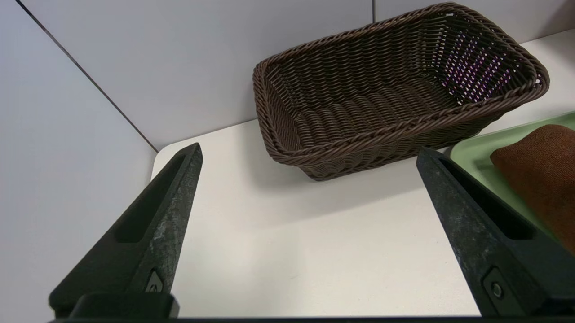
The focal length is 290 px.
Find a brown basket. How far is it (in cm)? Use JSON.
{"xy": [395, 89], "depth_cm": 44.5}
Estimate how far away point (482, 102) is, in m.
0.283
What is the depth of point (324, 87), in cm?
44.3
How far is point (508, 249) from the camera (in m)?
0.069
